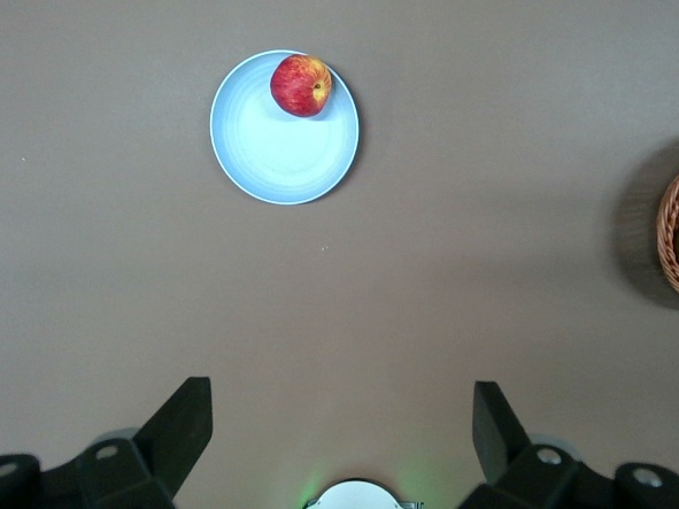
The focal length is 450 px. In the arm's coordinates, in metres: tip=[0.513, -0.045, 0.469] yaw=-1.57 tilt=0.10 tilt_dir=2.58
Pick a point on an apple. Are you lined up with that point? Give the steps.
Apple: pixel (302, 78)
Spot straight below the gripper: (382, 223)
Error right in the image ≈ -0.090 m
Error up in the image ≈ 0.186 m
Image right, in the arm's axes = (cos(yaw), sin(yaw)) = (cos(-1.57), sin(-1.57)) = (0.001, -1.000)
Image up, in the arm's axes = (-sin(yaw), cos(yaw)) = (1.000, 0.001)
Move = error right · image right + error up · image up = -0.090 · (0.001, -1.000) + 0.186 · (1.000, 0.001) = (0.186, 0.090) m
New position = tip + move = (0.513, -0.045) + (0.186, 0.090) = (0.699, 0.045) m
Length of the move = √(0.186² + 0.090²) = 0.207 m
Lined up (within 0.02 m)? 0.207 ≥ 0.02, so no
